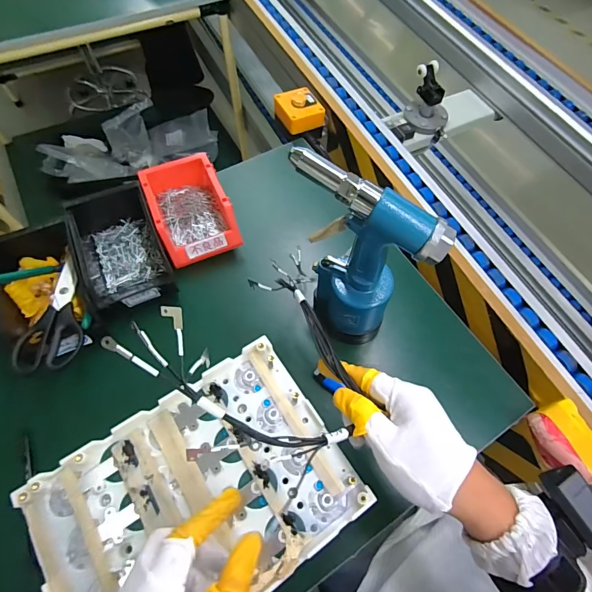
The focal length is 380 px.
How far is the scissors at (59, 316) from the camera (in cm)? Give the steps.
Edge pixels: (73, 265), (15, 370)
Actual size parallel to the image plane ~ 15.6 cm
Size in the image = sqrt((73 - 15)**2 + (370 - 265)**2) = 120 px
Depth = focal length * actual size / size in the image = 380 * 15.6 / 120 = 49.4 cm
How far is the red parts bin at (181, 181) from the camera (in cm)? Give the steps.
Edge pixels: (172, 161), (207, 259)
Actual size parallel to the image plane ~ 16.2 cm
Size in the image = sqrt((207 - 172)**2 + (259 - 161)**2) = 104 px
Depth = focal length * actual size / size in the image = 380 * 16.2 / 104 = 59.2 cm
